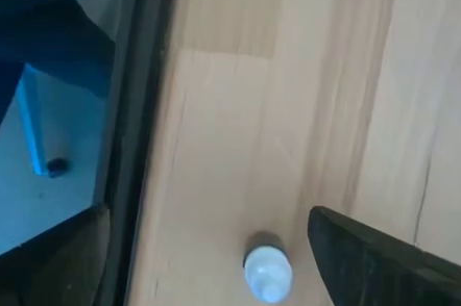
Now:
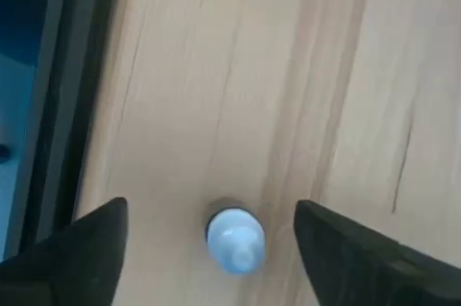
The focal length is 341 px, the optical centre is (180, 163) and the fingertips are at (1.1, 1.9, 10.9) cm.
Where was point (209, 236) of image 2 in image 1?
[246, 268]
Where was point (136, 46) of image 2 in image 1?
[183, 101]
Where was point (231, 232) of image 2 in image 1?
[263, 269]
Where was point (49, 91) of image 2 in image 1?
[115, 138]
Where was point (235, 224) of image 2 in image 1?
[267, 262]
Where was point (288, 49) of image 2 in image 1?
[313, 101]
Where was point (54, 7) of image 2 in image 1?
[118, 65]
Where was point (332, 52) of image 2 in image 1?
[353, 102]
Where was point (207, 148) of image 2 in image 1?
[244, 187]
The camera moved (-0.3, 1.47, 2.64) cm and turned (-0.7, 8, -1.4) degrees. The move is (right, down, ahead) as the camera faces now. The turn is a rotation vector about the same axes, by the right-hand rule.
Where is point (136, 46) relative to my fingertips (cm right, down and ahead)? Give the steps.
Same point in image 1: (183, 101)
Lens distortion: small
Corrected for the turn = (183, 101) rotated by (0.7, -8, 1.4) degrees = (137, 96)
Shift in y = 96 − 46 = 50 px
Pixels from centre = 96 − 163 = -67 px
Depth = (focal length × move down − pixels from centre × move ahead) / shift = (341 × 1.47 − (-67) × 2.64) / 50 = (501.27 − (-176.88)) / 50 = 678.15 / 50 = 13.6 cm
Right of the camera = (x − centre x) × depth / focal length = (136 − 180) × 13.6 / 341 = -1.8 cm
Down from the camera = (y − centre y) × depth / focal length = (46 − 163) × 13.6 / 341 = -4.7 cm
Offset = (right, down, depth) − fingertips = (-1.8, -4.7, 13.6) − (1.1, 1.9, 10.9) = (-2.9, -6.6, 2.7) cm
Is that point where the fingertips would close? no
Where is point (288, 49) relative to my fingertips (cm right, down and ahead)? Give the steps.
Same point in image 1: (313, 101)
Lens distortion: small
Corrected for the turn = (313, 101) rotated by (0.7, -8, 1.4) degrees = (262, 102)
Shift in y = 102 − 49 = 53 px
Pixels from centre = 102 − 163 = -61 px
Depth = (focal length × move down − pixels from centre × move ahead) / shift = (341 × 1.47 − (-61) × 2.64) / 53 = (501.27 − (-161.04)) / 53 = 662.31 / 53 = 12.5 cm
Right of the camera = (x − centre x) × depth / focal length = (288 − 180) × 12.5 / 341 = 4.0 cm
Down from the camera = (y − centre y) × depth / focal length = (49 − 163) × 12.5 / 341 = -4.2 cm
Offset = (right, down, depth) − fingertips = (4.0, -4.2, 12.5) − (1.1, 1.9, 10.9) = (2.9, -6.1, 1.6) cm
Is that point where the fingertips would close? no
